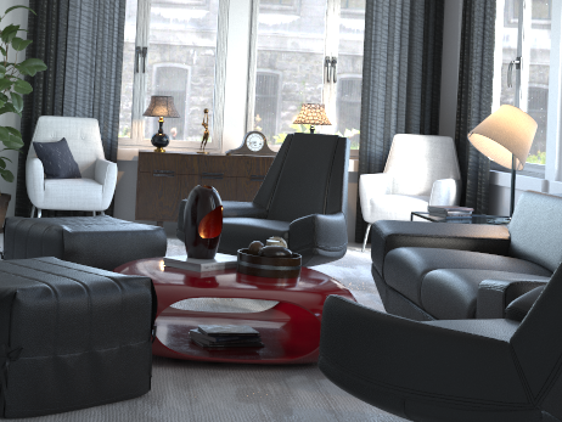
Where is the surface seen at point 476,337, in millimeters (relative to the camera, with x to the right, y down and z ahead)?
(433, 279, 2548)

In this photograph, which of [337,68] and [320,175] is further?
[337,68]

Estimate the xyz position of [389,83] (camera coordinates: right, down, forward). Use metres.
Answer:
(0.80, -0.94, 8.02)

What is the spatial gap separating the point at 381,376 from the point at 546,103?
4507 mm

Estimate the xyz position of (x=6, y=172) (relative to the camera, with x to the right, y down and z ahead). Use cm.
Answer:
(-189, -26, 731)

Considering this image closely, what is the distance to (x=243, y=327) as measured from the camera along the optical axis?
4.31 m

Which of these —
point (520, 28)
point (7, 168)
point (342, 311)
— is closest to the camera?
point (342, 311)

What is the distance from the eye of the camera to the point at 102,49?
7.75 metres

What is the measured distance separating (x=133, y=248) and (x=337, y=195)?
53.3 inches

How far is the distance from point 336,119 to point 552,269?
3.82 metres

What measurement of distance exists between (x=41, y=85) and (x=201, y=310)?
335 cm

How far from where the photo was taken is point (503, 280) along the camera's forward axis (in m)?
3.55

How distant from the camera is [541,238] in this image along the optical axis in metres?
4.72

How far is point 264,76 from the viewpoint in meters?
8.07

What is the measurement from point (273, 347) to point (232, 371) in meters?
0.43

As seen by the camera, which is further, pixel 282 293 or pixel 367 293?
pixel 367 293

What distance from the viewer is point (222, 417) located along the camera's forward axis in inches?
129

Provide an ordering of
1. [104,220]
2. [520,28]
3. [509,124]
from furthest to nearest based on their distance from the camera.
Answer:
[520,28]
[509,124]
[104,220]

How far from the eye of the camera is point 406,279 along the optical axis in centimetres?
456

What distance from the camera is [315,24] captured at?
809 cm

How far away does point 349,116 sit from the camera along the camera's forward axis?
818cm

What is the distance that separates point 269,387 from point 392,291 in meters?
1.38

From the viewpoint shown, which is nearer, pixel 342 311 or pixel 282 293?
pixel 342 311
